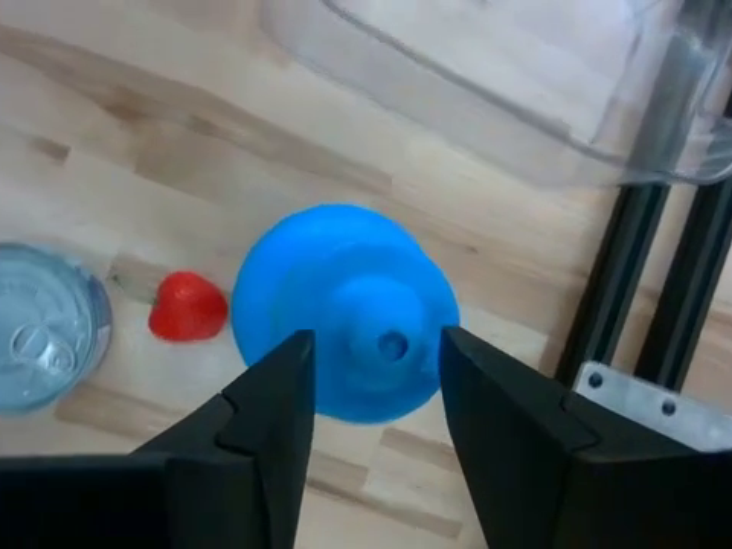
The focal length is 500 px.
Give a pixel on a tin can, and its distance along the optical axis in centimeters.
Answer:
[8,324], 23.5 centimeters

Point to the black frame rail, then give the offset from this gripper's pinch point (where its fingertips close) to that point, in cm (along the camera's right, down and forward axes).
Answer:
(619, 272), offset (15.5, -1.9, 21.1)

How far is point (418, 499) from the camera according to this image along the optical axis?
0.312m

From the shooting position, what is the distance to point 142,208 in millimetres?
275

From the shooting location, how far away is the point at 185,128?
279mm

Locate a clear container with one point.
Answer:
(543, 77)

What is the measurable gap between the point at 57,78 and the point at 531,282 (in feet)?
1.001

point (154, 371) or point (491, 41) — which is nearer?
point (154, 371)

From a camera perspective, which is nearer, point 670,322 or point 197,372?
point 197,372

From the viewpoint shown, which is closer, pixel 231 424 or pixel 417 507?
pixel 231 424

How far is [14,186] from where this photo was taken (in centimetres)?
26.1

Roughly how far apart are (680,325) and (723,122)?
0.137 metres

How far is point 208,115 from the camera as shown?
28.1 cm

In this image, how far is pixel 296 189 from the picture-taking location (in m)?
0.293

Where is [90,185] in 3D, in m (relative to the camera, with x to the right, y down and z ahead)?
(-0.154, -0.050, 0.269)

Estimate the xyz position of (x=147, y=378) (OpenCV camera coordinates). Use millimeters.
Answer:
(-125, 60, 278)

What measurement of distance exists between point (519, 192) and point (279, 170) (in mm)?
151

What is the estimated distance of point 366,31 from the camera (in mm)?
298

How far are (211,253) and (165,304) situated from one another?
44 millimetres

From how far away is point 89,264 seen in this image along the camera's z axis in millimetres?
270
